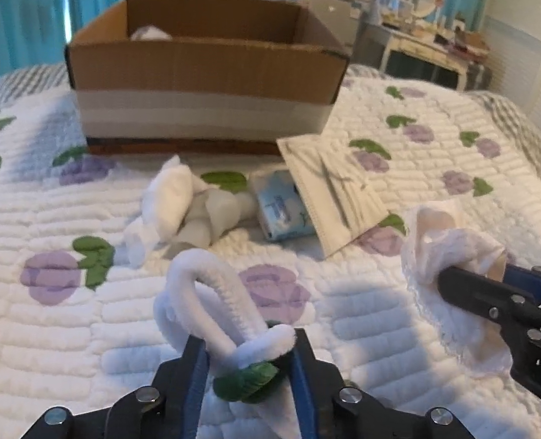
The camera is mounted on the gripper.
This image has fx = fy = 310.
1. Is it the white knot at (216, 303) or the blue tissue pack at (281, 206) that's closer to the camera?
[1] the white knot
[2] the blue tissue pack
1
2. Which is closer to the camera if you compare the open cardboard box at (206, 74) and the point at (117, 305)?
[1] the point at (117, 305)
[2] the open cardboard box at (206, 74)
1
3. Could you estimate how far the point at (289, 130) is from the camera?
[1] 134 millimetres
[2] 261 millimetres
2
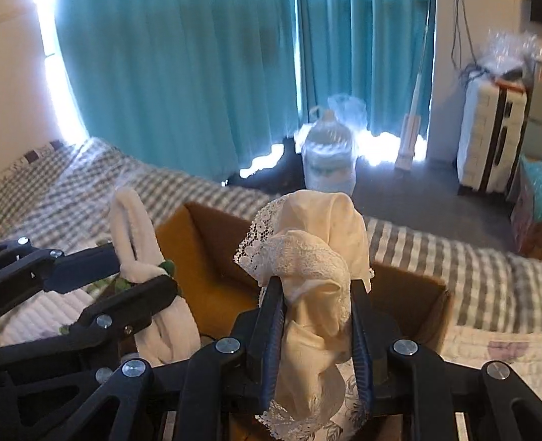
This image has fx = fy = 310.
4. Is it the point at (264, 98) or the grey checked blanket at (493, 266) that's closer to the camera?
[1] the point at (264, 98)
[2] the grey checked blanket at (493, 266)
2
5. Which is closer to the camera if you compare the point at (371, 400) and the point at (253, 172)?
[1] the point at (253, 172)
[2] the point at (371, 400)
2
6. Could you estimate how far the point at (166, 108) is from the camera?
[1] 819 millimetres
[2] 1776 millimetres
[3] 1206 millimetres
3
